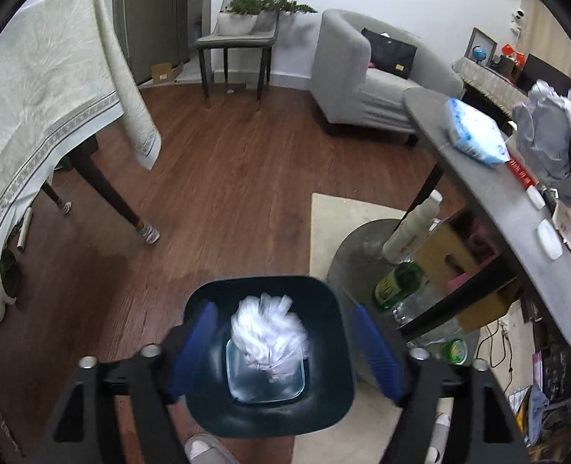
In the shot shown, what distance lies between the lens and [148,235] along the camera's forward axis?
24.54 inches

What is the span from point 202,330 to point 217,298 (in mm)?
270

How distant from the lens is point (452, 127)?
160mm

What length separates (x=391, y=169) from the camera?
0.999 meters

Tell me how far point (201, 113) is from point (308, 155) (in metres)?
0.685

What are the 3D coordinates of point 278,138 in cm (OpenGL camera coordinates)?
(-3.2, 43.6, -103.3)

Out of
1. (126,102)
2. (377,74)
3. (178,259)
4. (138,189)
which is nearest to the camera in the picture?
(126,102)

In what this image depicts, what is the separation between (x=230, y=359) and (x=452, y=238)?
504mm

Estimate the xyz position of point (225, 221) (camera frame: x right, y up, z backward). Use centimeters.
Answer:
(-18.9, 3.4, -72.7)

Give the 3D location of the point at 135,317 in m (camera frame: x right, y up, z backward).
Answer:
(-0.406, -0.226, -0.514)

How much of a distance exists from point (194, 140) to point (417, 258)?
1030 mm

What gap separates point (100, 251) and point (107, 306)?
0.680ft

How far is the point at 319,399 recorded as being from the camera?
36.4 centimetres

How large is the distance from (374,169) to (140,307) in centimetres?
103.1

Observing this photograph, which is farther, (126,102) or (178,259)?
(178,259)

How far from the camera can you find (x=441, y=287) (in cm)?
26.6

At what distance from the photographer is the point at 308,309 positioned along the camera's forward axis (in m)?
0.414

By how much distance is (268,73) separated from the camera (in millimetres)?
1339

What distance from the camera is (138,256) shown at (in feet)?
2.032

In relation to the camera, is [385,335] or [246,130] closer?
[385,335]

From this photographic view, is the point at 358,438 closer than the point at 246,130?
Yes

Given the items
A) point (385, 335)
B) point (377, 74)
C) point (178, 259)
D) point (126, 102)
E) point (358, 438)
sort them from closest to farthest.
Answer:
1. point (385, 335)
2. point (126, 102)
3. point (358, 438)
4. point (178, 259)
5. point (377, 74)

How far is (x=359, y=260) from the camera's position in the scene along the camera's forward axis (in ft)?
1.763
